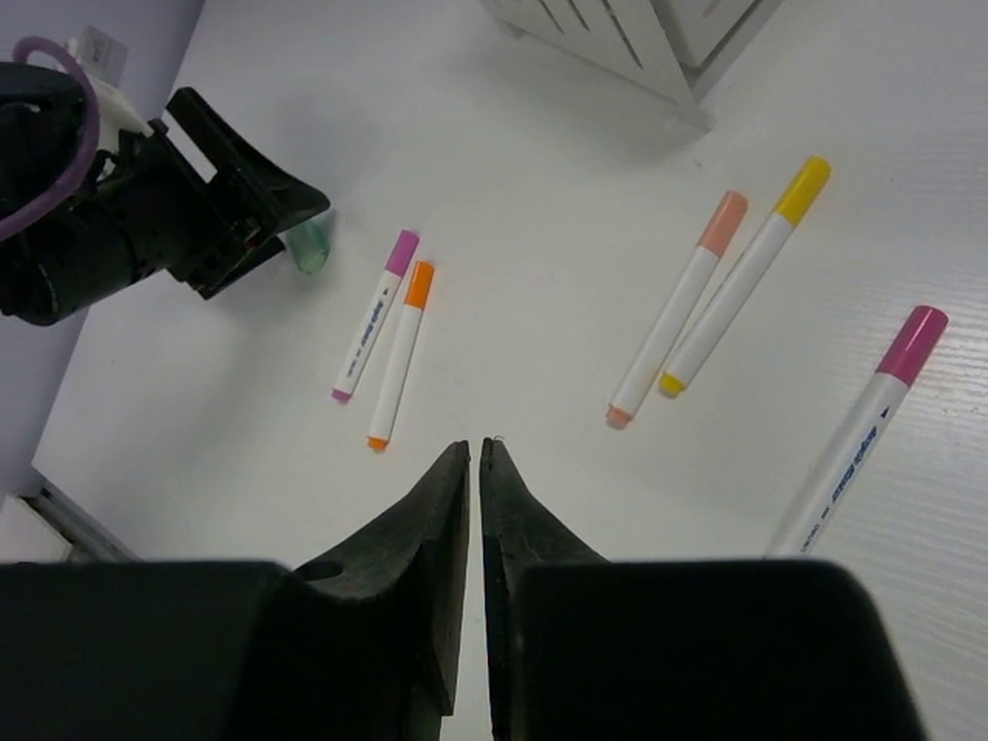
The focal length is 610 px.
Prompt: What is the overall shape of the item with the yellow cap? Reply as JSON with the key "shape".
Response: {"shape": "long thin cylinder"}

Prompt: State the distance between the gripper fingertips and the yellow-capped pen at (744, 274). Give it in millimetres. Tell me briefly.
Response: Looks like 181 millimetres.

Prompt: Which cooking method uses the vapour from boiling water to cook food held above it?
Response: Steaming

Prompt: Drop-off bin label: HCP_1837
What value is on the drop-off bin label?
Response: The drop-off bin label reads HCP_1837.

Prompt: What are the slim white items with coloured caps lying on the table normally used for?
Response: Drawing, colouring or writing

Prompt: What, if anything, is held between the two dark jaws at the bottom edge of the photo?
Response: Nothing is held between the jaws at the bottom edge.

